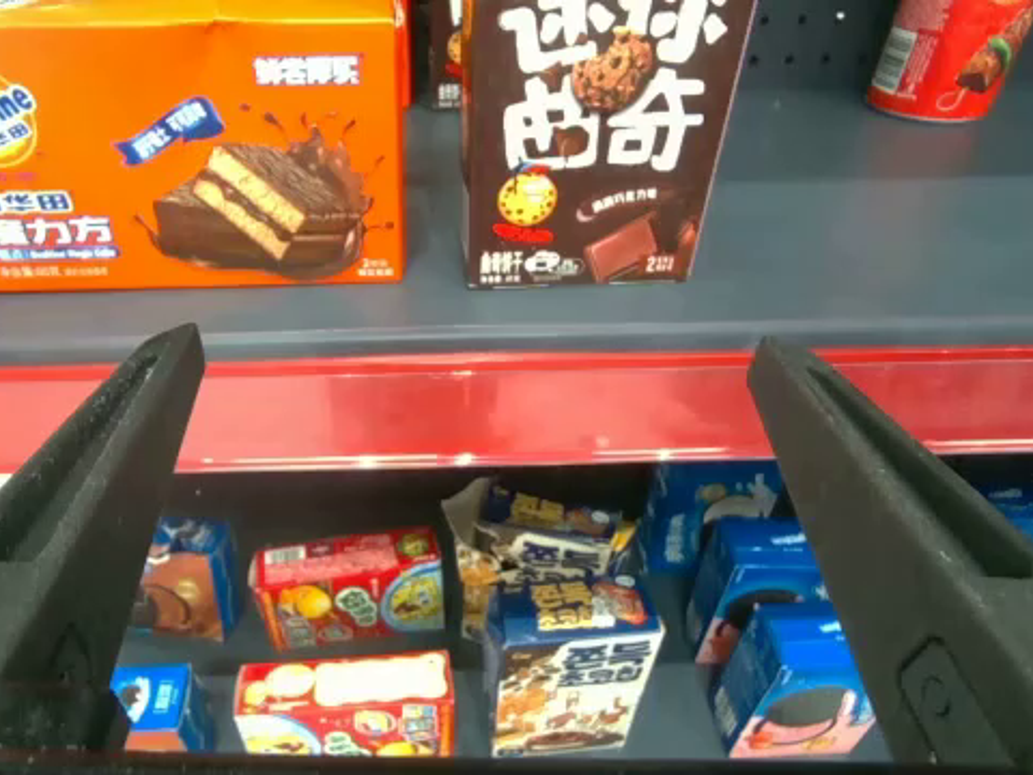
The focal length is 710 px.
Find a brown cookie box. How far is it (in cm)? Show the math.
Position in the image: (595, 141)
Edge pixels: (463, 145), (722, 145)
Span in pixels = 722 - 463 = 259 px
Actual span ~ 9.4 cm
Distance = focal length * actual span / span in pixels = 710 * 9.4 / 259 = 25.8 cm
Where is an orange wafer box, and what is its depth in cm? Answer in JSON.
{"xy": [130, 141], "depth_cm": 25.1}
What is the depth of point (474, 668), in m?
0.570
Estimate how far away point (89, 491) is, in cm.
8.8
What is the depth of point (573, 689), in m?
0.487
